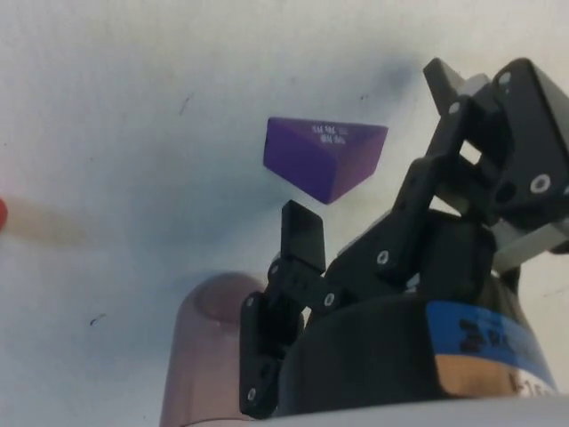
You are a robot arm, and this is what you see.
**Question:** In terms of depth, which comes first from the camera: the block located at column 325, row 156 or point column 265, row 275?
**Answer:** The block located at column 325, row 156.

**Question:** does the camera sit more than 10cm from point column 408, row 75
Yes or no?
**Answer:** Yes.

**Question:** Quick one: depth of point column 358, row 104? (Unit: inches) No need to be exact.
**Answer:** 10in.

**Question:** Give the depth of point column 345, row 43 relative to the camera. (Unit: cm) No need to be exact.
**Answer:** 23cm.

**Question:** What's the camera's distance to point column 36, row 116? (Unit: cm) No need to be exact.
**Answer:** 25cm.

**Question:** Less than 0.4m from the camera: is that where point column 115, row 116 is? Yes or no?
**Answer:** Yes.

